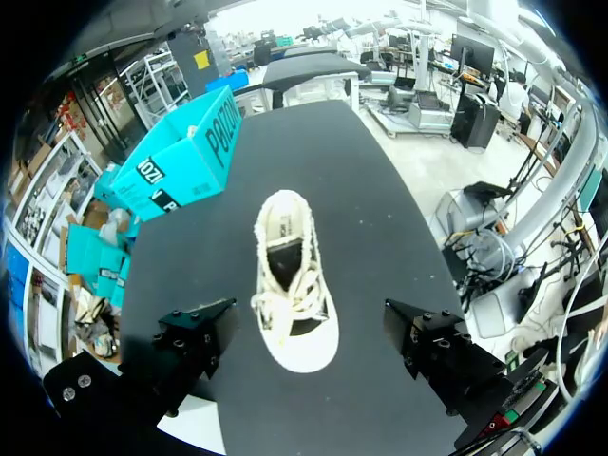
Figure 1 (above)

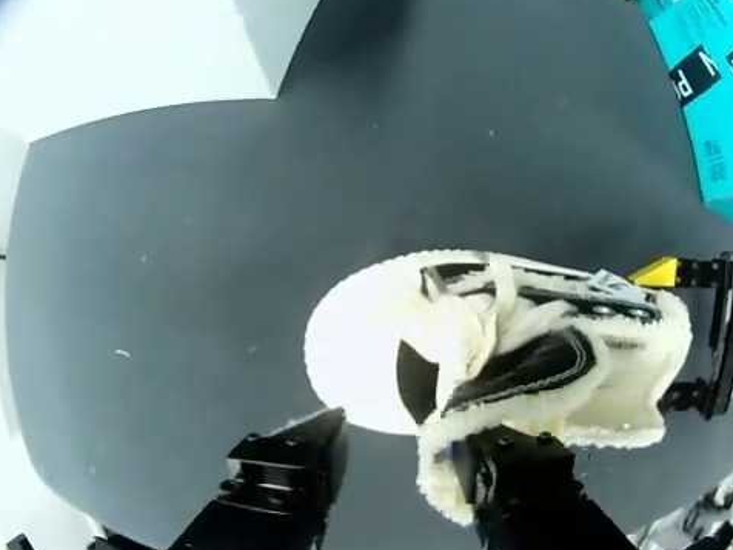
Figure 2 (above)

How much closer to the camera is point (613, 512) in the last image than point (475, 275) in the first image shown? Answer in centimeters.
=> 58.5 centimetres.
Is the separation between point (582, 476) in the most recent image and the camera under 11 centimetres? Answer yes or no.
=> No.
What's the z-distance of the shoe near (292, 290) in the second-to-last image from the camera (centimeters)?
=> 19.0 centimetres.
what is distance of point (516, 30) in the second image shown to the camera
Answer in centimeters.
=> 20.2 centimetres.
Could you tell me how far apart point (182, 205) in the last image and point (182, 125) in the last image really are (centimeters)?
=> 6.4 centimetres.
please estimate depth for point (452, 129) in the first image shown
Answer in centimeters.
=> 154.4 centimetres.
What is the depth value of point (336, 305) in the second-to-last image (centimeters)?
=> 26.3 centimetres.
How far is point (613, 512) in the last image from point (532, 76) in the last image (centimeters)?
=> 41.2 centimetres.
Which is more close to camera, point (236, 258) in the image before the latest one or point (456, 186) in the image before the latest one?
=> Point (236, 258) in the image before the latest one.
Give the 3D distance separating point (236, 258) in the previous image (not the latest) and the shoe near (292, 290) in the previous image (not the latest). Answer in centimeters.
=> 17.2 centimetres.
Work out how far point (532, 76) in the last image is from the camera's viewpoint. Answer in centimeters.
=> 20.0 centimetres.
